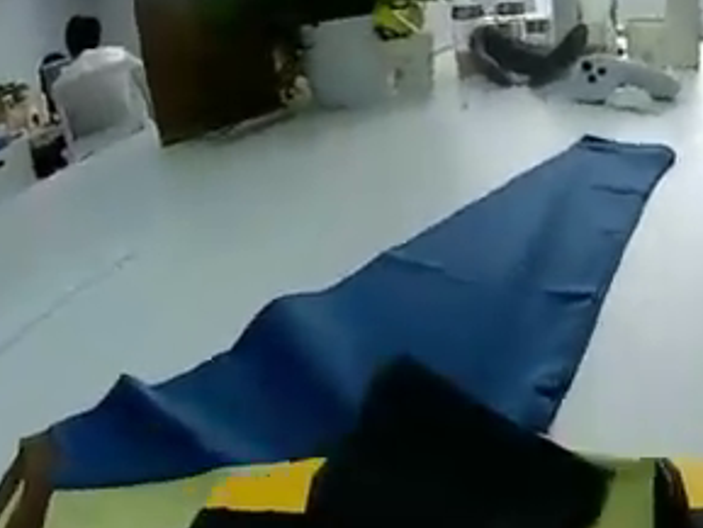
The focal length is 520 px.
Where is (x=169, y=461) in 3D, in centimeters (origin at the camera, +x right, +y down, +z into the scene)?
(-7.4, 7.3, 17.7)

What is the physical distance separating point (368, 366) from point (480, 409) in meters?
0.055

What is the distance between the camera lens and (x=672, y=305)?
7.52 inches

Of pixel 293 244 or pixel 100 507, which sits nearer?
pixel 100 507

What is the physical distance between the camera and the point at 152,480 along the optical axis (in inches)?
6.74

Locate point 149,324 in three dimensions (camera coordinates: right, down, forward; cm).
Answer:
(-12.0, 3.5, 28.1)

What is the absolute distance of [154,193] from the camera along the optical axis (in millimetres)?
524

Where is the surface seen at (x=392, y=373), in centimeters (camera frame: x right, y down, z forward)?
(1.4, 4.0, 18.3)

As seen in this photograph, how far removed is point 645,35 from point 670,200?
44.6cm

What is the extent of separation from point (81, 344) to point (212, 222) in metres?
0.158

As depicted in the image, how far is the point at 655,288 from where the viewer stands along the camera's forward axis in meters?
0.204

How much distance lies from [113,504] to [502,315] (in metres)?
0.178

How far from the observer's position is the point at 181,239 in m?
0.386

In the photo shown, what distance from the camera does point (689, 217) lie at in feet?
0.825

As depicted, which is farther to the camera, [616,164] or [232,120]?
[232,120]

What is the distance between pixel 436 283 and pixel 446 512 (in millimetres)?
130

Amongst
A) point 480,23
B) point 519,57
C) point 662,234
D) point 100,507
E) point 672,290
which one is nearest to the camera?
point 100,507

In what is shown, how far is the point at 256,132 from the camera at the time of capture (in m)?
0.676

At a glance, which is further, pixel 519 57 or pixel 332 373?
pixel 519 57

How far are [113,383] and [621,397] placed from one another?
9.16 inches

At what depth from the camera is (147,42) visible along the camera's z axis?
0.703m

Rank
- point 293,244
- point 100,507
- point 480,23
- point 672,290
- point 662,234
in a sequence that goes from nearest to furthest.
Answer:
point 100,507
point 672,290
point 662,234
point 293,244
point 480,23

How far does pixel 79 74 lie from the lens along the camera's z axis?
2.173 meters
